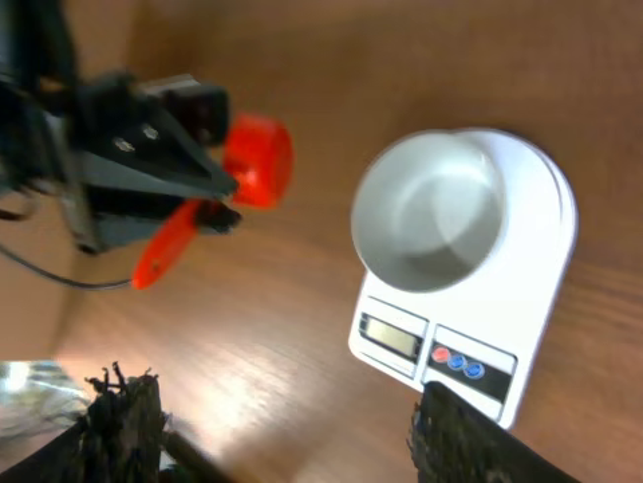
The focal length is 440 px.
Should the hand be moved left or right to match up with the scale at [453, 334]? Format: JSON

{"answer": "right"}

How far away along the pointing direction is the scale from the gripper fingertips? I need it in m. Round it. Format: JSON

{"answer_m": 0.22}

